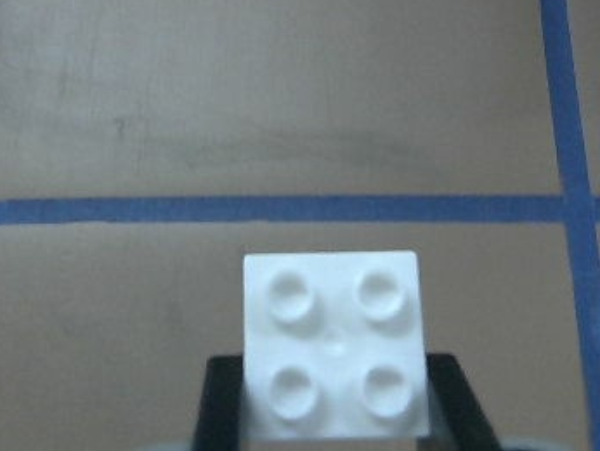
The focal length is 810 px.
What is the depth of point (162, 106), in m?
0.321
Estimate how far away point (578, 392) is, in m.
0.262
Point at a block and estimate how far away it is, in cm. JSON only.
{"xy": [335, 361], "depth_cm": 14.1}
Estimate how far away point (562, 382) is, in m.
0.263
